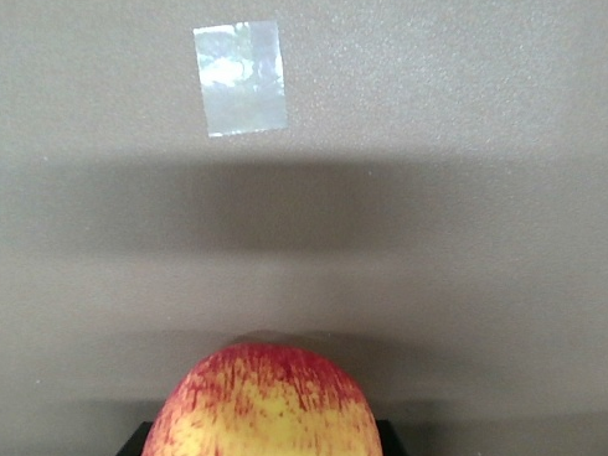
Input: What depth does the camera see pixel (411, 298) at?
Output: Measured from the camera, pixel (411, 298) is 149 mm away.
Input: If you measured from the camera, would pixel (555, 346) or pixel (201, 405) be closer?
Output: In the depth comparison of pixel (555, 346) and pixel (201, 405), the closer one is pixel (201, 405).
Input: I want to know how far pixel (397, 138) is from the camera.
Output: Looking through the camera, pixel (397, 138) is about 140 mm away.
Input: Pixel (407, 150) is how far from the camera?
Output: Seen from the camera, pixel (407, 150) lies at a depth of 141 mm.
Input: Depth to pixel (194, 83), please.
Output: The z-distance from the camera to pixel (194, 83) is 139 mm.
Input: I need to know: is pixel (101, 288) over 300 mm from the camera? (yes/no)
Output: No.
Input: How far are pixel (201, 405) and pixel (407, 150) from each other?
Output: The actual distance between pixel (201, 405) and pixel (407, 150) is close to 89 mm.
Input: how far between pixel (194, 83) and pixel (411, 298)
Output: Taking depth into account, pixel (194, 83) and pixel (411, 298) are 91 mm apart.
